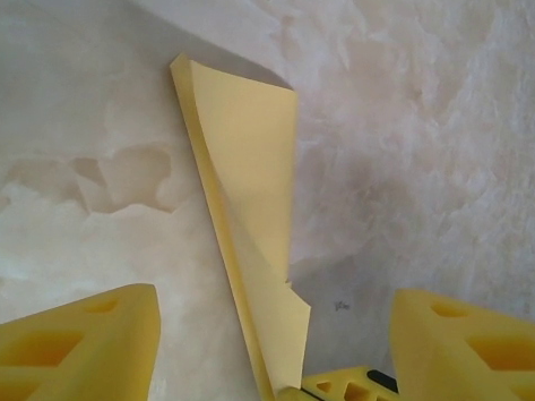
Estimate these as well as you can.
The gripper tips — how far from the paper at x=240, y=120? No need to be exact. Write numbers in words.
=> Twelve centimetres.
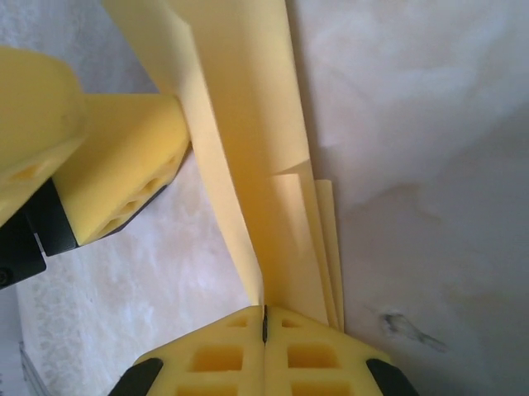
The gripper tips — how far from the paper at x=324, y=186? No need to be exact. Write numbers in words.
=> Four centimetres.
